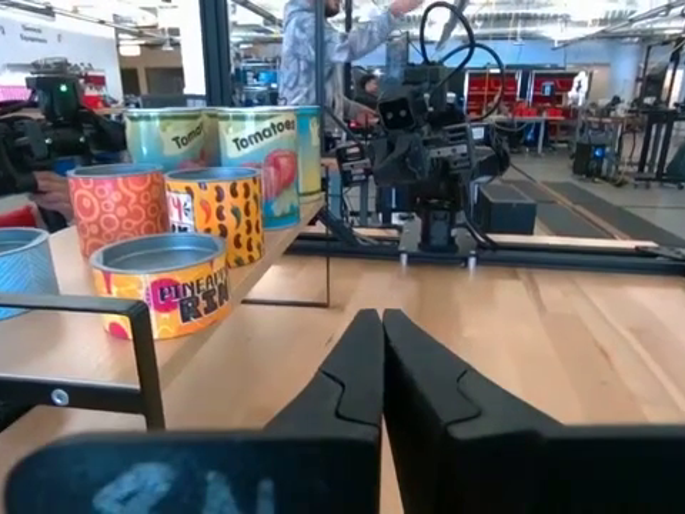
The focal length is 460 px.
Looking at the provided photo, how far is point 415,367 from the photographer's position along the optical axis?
3.06 inches

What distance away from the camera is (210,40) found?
0.689m

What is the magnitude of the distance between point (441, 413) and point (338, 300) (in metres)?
0.555

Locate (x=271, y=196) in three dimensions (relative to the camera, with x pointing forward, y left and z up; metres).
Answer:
(0.384, 0.059, 0.051)

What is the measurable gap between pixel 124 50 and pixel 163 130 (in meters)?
4.789

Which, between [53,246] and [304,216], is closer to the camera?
[53,246]

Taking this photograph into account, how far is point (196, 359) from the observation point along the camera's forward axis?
478 millimetres

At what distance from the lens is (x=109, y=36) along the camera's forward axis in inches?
178.83

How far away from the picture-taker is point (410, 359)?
8.0 centimetres

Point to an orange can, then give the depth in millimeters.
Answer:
[164, 286], 207 millimeters

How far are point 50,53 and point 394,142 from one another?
503.7 cm

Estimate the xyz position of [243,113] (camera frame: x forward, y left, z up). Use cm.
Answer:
(36.4, 7.9, 11.4)

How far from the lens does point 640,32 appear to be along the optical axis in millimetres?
4748

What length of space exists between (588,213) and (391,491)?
191.70 inches

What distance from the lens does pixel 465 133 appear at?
566mm

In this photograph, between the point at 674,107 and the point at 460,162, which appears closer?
the point at 460,162

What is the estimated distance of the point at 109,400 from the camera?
0.181m

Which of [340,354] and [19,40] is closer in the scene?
[340,354]
